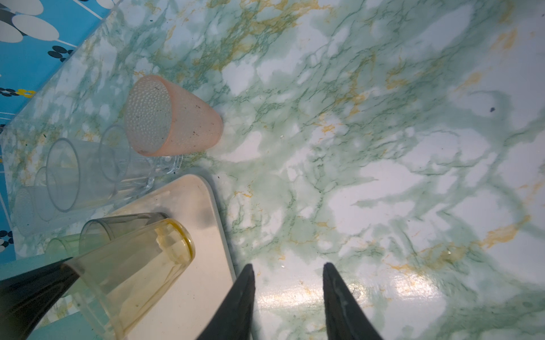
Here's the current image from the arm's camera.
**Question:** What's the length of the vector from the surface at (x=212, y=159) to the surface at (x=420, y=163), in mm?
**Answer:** approx 236 millimeters

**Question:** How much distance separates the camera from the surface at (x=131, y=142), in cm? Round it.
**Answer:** About 20 centimeters from the camera.

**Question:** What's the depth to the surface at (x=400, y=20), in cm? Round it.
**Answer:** 17 centimeters from the camera.

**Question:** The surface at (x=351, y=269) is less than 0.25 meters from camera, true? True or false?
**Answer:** true

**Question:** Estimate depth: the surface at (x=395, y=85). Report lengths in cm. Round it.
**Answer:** 18 centimeters from the camera.

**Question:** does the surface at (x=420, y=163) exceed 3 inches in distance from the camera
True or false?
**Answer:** true

